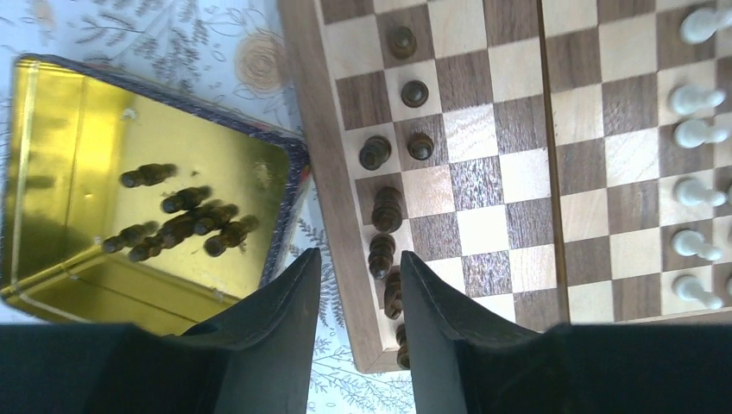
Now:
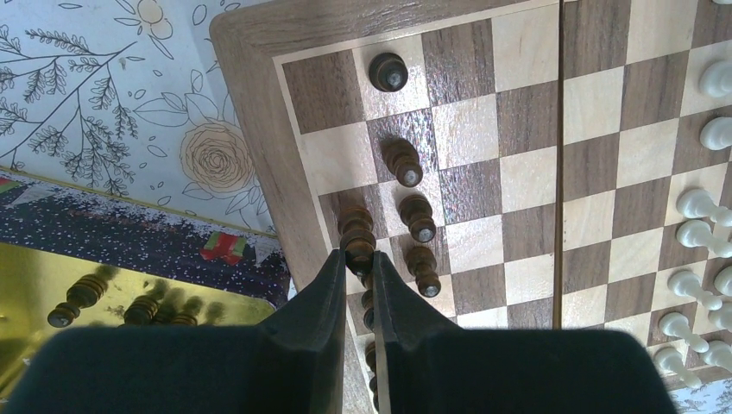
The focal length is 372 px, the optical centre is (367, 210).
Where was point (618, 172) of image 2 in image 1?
[602, 66]
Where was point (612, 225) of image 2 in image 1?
[603, 121]
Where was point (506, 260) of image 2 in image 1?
[501, 152]
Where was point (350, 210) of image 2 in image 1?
[360, 90]
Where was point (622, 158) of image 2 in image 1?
[604, 52]
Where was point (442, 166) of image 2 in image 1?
[438, 55]
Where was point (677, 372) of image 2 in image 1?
[701, 307]
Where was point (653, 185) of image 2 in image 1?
[640, 82]
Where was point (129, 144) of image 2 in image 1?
[200, 50]
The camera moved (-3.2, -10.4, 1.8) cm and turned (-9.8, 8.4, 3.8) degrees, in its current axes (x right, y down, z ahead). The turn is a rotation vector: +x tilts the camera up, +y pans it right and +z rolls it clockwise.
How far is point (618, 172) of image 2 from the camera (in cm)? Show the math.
In image 1: (602, 66)
Lens distortion: small
Without the rotation = (602, 66) rotated by (9.8, -8.4, -3.8) degrees = (536, -12)
Parallax in y = -12 - 172 = -184 px
Pixels from centre = -12 - 210 = -222 px
Depth = (focal length * move down - pixels from centre * move ahead) / parallax = (372 * (-10.4) - (-222) * 1.8) / (-184) = (-3868.8 - (-399.6)) / (-184) = -3469.2 / (-184) = 18.9 cm
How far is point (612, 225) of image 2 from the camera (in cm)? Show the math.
In image 1: (603, 121)
Lens distortion: small
Without the rotation = (603, 121) rotated by (9.8, -8.4, -3.8) degrees = (535, 46)
Parallax in y = 46 - 225 = -179 px
Pixels from centre = 46 - 210 = -164 px
Depth = (focal length * move down - pixels from centre * move ahead) / parallax = (372 * (-10.4) - (-164) * 1.8) / (-179) = (-3868.8 - (-295.2)) / (-179) = -3573.6 / (-179) = 20.0 cm
